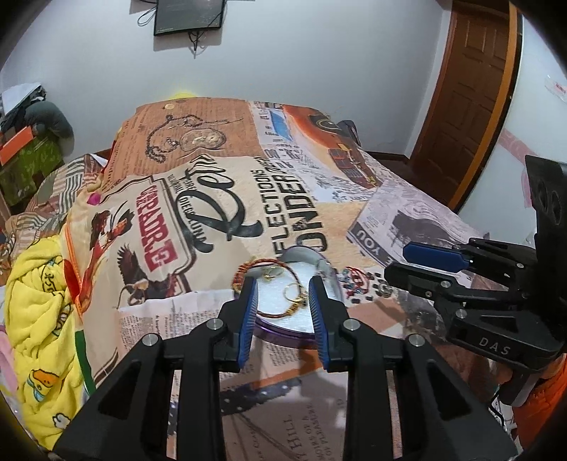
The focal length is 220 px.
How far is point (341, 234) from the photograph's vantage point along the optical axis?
0.286 m

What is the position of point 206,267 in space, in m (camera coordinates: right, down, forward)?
(-0.083, 0.041, 0.220)

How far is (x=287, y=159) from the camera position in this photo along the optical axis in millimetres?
510

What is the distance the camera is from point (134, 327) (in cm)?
16.7

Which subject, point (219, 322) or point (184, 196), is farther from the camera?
point (184, 196)

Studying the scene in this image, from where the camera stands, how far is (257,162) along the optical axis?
41.7 cm

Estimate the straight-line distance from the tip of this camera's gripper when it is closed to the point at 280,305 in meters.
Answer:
0.062

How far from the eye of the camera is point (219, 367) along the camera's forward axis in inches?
2.51

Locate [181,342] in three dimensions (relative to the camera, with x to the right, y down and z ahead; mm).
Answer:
(-39, 43, 68)

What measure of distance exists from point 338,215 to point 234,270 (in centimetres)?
16.1

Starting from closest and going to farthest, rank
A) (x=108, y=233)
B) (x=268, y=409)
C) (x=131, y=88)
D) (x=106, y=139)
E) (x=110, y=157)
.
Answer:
(x=268, y=409), (x=108, y=233), (x=110, y=157), (x=131, y=88), (x=106, y=139)

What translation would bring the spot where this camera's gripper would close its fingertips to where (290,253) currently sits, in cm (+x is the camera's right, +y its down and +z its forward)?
(0.6, -1.0, 8.9)

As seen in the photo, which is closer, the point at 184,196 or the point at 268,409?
the point at 268,409

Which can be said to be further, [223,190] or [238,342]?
[223,190]

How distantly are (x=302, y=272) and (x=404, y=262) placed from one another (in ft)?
0.573

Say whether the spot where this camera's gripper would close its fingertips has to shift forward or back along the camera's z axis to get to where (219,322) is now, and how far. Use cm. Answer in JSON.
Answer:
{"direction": "back", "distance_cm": 5.2}

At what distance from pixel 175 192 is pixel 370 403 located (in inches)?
12.21

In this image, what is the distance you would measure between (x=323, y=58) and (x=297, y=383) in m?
1.648

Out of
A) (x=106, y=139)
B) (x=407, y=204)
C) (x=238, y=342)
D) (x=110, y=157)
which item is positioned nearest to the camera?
(x=238, y=342)

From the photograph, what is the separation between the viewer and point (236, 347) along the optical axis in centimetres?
7.0

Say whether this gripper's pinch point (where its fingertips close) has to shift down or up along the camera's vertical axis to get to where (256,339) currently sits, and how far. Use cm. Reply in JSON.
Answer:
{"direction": "down", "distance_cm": 6.3}

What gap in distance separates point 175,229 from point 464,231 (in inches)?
18.98

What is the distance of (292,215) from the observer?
0.932 ft

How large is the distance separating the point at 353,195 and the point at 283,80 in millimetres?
1264

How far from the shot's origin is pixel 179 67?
929 millimetres

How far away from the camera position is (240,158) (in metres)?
0.438

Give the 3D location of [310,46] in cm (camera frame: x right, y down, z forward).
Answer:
(16.9, -120.0, 105.6)
